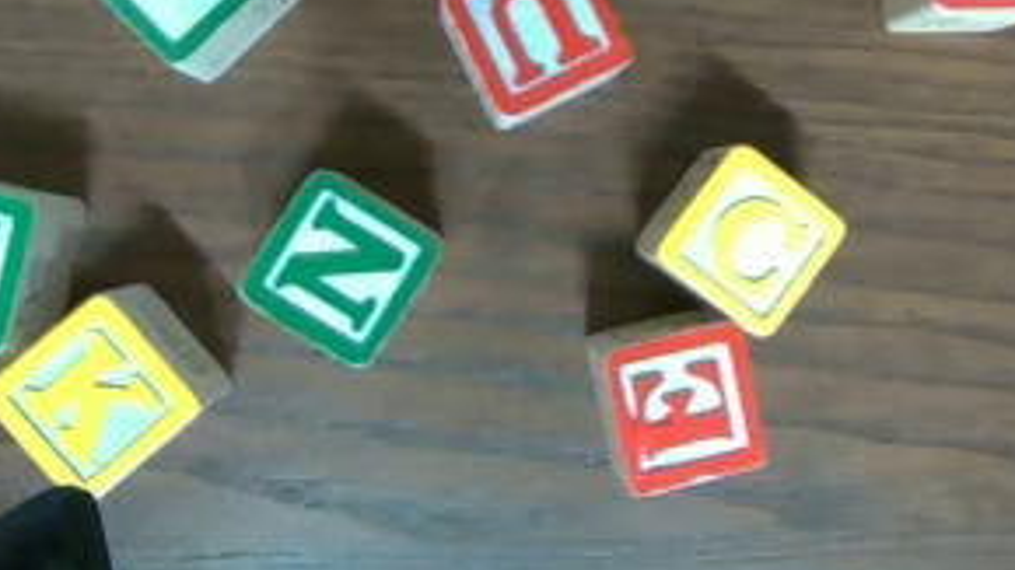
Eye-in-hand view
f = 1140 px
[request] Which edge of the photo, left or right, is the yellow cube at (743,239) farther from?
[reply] Left
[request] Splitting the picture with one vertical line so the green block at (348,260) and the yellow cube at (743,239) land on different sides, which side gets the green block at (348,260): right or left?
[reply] Left
